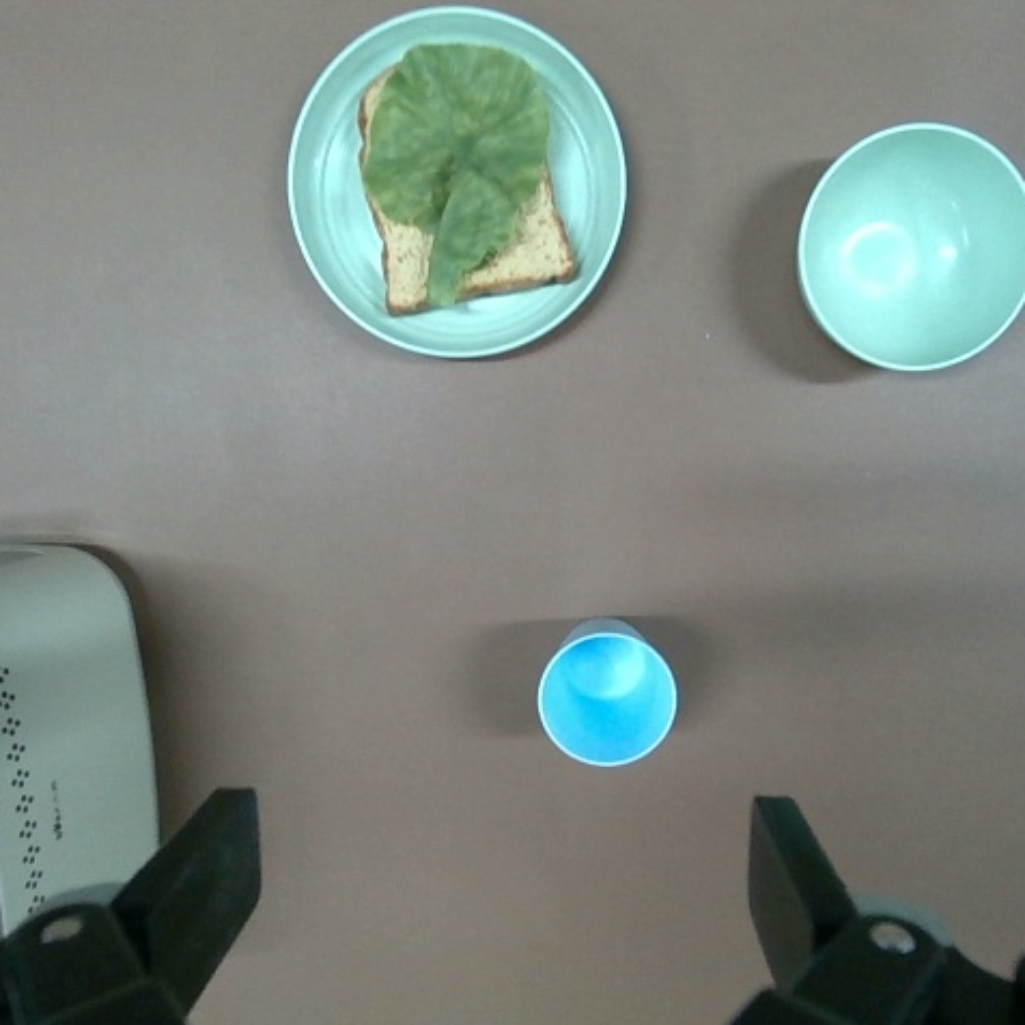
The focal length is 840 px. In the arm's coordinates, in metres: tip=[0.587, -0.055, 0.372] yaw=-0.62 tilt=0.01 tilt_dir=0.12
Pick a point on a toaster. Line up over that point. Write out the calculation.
Toaster: at (7, 752)
Spot straight below the gripper: (540, 573)
Offset right in the image ≈ -0.256 m
Offset up in the image ≈ -0.061 m
Image right, in the arm's axes = (cos(yaw), sin(yaw)) = (cos(-0.62), sin(-0.62)) = (0.814, -0.581)
Image up, in the arm's axes = (-sin(yaw), cos(yaw)) = (0.581, 0.814)
Move = offset right × image right + offset up × image up = -0.256 × (0.814, -0.581) + (-0.061) × (0.581, 0.814) = (-0.244, 0.099) m
Goal = tip + move = (0.587, -0.055) + (-0.244, 0.099) = (0.343, 0.044) m
Length of the move = √((-0.244)² + 0.099²) = 0.263 m
Lined up before the move (within 0.02 m)? 0.263 ≥ 0.02, so no
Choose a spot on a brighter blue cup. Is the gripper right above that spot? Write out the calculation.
Brighter blue cup: at (606, 698)
Spot straight below the gripper: (540, 573)
Offset right in the image ≈ 0.041 m
Offset up in the image ≈ -0.082 m
Image right, in the arm's axes = (cos(yaw), sin(yaw)) = (cos(-0.62), sin(-0.62)) = (0.814, -0.581)
Image up, in the arm's axes = (-sin(yaw), cos(yaw)) = (0.581, 0.814)
Move = offset right × image right + offset up × image up = 0.041 × (0.814, -0.581) + (-0.082) × (0.581, 0.814) = (-0.014, -0.091) m
Goal = tip + move = (0.587, -0.055) + (-0.014, -0.091) = (0.573, -0.146) m
Length of the move = √((-0.014)² + (-0.091)²) = 0.092 m
Lined up (within 0.02 m)? 0.092 ≥ 0.02, so no
